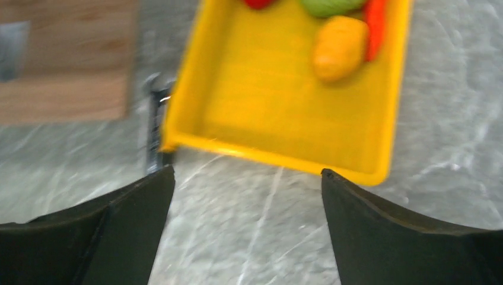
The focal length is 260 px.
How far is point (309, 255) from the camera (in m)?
0.306
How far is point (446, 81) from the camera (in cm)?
33.6
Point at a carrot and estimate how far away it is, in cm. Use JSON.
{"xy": [376, 27], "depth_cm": 32.5}
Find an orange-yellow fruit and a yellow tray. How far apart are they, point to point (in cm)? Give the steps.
Orange-yellow fruit: at (340, 47), depth ~ 29.8 cm
Yellow tray: at (266, 157), depth ~ 27.4 cm
Gap across the image ~ 15.3 cm
Depth gap = 29.8 - 27.4 = 2.4 cm
Straight-line distance = sqrt(gap across the image**2 + depth gap**2) = sqrt(15.3**2 + 2.4**2) = 15.5 cm
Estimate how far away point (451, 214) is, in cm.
30.2
